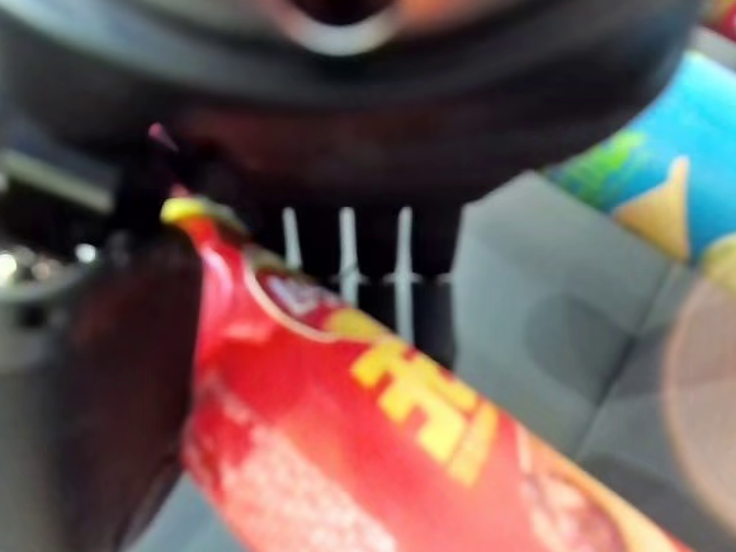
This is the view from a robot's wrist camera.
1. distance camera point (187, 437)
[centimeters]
It's about 8 cm away.
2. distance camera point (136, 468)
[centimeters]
It's about 7 cm away.
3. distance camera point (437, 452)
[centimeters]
It's about 7 cm away.
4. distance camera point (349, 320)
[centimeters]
It's about 9 cm away.
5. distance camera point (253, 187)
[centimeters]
It's about 7 cm away.
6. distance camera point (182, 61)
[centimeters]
It's about 5 cm away.
